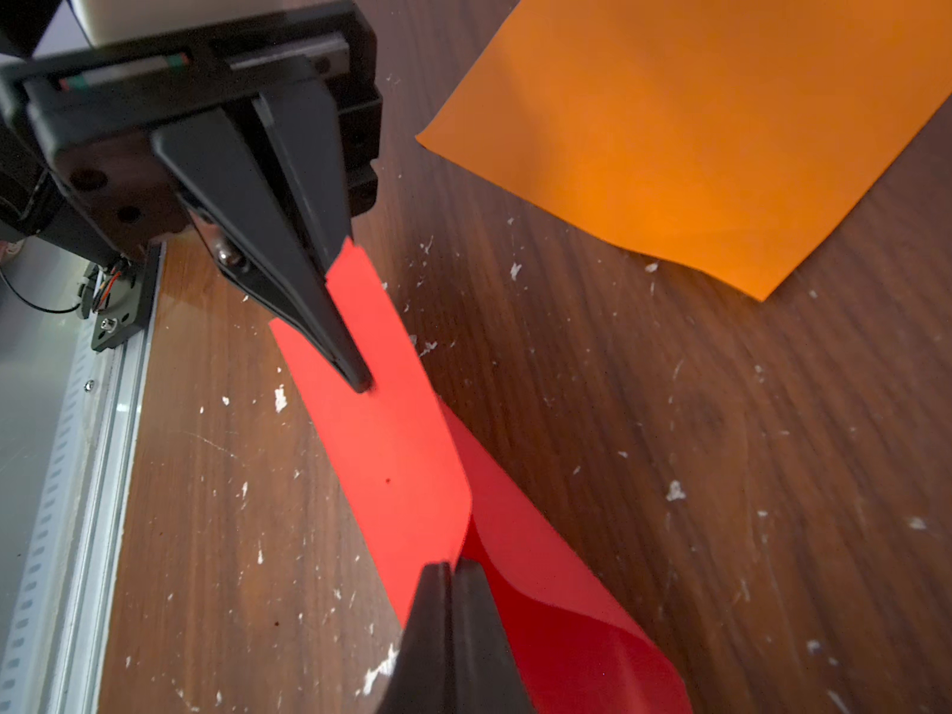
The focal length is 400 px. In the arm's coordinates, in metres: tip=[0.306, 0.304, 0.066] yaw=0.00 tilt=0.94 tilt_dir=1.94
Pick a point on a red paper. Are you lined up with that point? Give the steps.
Red paper: pixel (410, 516)
Going straight down, the gripper lands at: (504, 571)
Error right in the image: about -0.011 m
Error up in the image: about 0.015 m
Image right, in the arm's axes = (cos(yaw), sin(yaw)) = (cos(0.00), sin(0.00)) = (1.000, 0.000)
Image up, in the arm's axes = (-sin(yaw), cos(yaw)) = (0.000, 1.000)
Move = error right * image right + error up * image up = -0.011 * (1.000, 0.000) + 0.015 * (0.000, 1.000) = (-0.011, 0.015) m
New position = tip + move = (0.306, 0.304) + (-0.011, 0.015) = (0.295, 0.319) m
Length of the move = sqrt((-0.011)^2 + 0.015^2) = 0.019 m
Lined up (within 0.02 m)? 0.019 < 0.02, so yes
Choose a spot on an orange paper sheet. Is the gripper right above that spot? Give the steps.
Orange paper sheet: pixel (700, 127)
Going straight down, the gripper lands at: (504, 571)
Error right in the image: about 0.088 m
Error up in the image: about 0.146 m
Image right, in the arm's axes = (cos(yaw), sin(yaw)) = (cos(0.00), sin(0.00)) = (1.000, 0.000)
Image up, in the arm's axes = (-sin(yaw), cos(yaw)) = (0.000, 1.000)
Move = error right * image right + error up * image up = 0.088 * (1.000, 0.000) + 0.146 * (0.000, 1.000) = (0.088, 0.146) m
New position = tip + move = (0.306, 0.304) + (0.088, 0.146) = (0.394, 0.450) m
Length of the move = sqrt(0.088^2 + 0.146^2) = 0.170 m
Lined up (within 0.02 m)? 0.170 >= 0.02, so no
